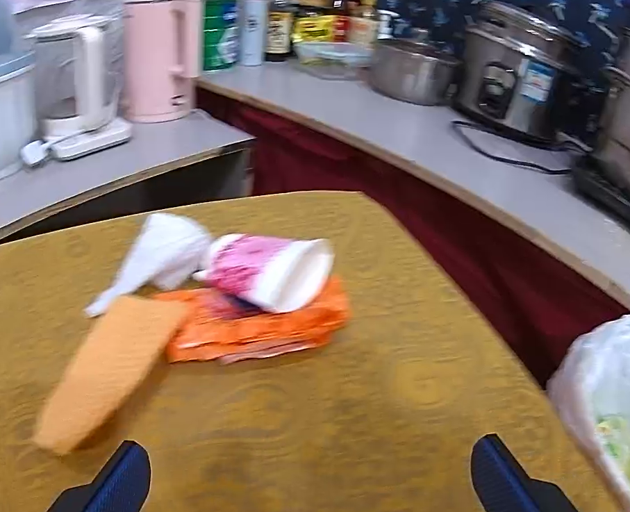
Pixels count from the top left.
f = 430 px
What depth does the camera see the yellow table near (306, 424) at? [centimeters] Round it. Number only. 26
I need the actual distance from the yellow table near (306, 424) to the pale orange sleeve near (105, 383), not the on-screen one. [centimeters] Round it. Number only. 13
what is distance of the rice cooker near (515, 70) to the camera
[centimeters] Round it. Number only. 69
Identify whichever of the pink-patterned paper cup near (271, 271) and the counter near (445, 126) lies farther from the camera. counter
